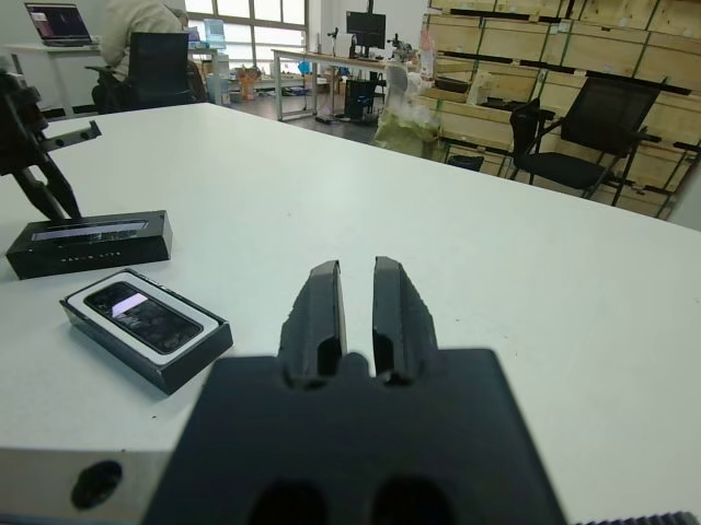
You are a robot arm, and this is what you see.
Query: In three-dimensional space, how far apart are the spot at pixel (627, 94) and the spot at pixel (236, 334)?
Result: 244.0 centimeters.
Query: What is the depth separation between the spot at pixel (236, 334) and the spot at pixel (490, 34), the farther of the two?
Result: 207.1 centimeters.
Query: Compared with the spot at pixel (594, 242), is the spot at pixel (408, 174) closer to the camera? Return a boolean.
Result: False
Query: How far is the spot at pixel (408, 174) located from the spot at pixel (81, 427)?
Result: 54.3 centimeters.
Query: Of the two, the spot at pixel (627, 94) and the spot at pixel (81, 427), which is closest to the camera?
Result: The spot at pixel (81, 427).
Query: How far is the spot at pixel (504, 345) from me, looking through this camera?
Result: 24.6 centimeters.
Query: In three-dimensional space, how far apart are the spot at pixel (490, 34) and the spot at pixel (504, 345)?
Result: 285.7 centimeters.
